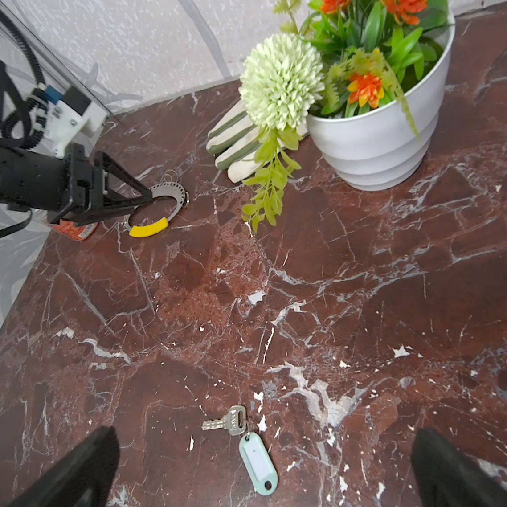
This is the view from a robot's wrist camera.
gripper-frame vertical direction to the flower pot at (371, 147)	up
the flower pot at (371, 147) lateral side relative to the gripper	right
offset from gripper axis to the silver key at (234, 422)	left by 2 centimeters, down by 17 centimeters
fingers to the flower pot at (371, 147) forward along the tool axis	21 centimeters
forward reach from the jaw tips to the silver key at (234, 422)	14 centimeters
